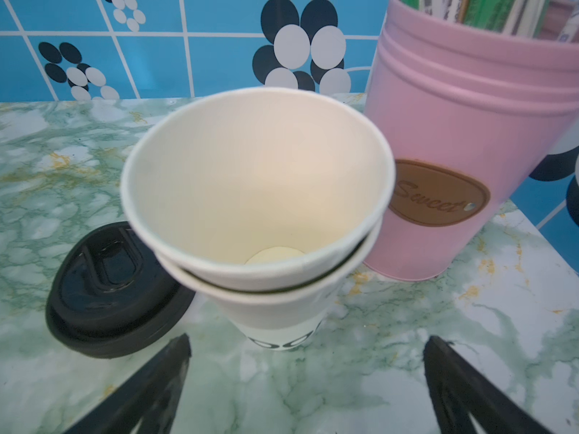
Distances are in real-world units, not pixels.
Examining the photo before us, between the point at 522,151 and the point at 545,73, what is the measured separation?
0.032 meters

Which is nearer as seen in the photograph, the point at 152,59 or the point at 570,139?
the point at 570,139

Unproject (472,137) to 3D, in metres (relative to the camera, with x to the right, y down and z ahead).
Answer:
(0.078, -0.032, 0.097)

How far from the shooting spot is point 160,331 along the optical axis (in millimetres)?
164

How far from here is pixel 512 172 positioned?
10.7 cm

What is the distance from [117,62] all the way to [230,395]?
17.33 inches

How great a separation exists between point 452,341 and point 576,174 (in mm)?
234

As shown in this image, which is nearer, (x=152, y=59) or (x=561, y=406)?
(x=561, y=406)

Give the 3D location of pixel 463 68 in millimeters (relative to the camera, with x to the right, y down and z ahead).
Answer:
(65, -52, 85)

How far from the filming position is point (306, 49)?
14.49 inches

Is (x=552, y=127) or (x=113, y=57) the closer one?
(x=552, y=127)

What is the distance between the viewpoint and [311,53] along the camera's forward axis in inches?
14.62

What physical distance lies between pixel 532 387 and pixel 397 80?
19.3 centimetres

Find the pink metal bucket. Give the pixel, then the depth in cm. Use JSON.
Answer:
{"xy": [465, 132], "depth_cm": 9.7}

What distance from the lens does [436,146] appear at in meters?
0.107

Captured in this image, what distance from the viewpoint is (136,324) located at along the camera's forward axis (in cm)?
15.4

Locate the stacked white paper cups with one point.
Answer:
[258, 179]

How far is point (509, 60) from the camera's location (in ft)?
0.252

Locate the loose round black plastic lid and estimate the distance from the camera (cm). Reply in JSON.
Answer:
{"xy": [111, 289], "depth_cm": 15.9}

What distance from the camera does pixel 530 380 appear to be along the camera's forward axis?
5.73 inches
